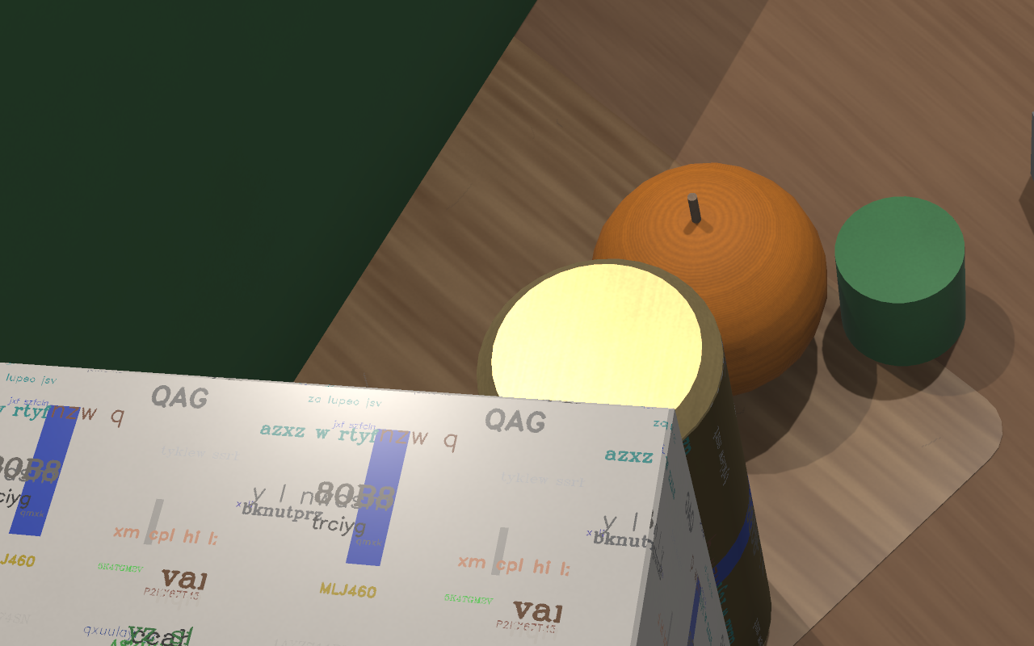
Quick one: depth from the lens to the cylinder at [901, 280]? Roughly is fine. Looks like 596 mm.
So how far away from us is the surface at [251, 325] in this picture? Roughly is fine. About 619 mm.
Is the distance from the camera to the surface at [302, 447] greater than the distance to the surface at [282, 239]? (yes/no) no
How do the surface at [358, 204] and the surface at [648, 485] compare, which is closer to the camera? The surface at [648, 485] is closer.
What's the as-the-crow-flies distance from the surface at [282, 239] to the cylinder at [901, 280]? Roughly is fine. Around 167 mm, point to point.
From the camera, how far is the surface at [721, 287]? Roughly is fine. Looks like 579 mm.
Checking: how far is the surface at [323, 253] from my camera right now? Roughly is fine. Around 642 mm.
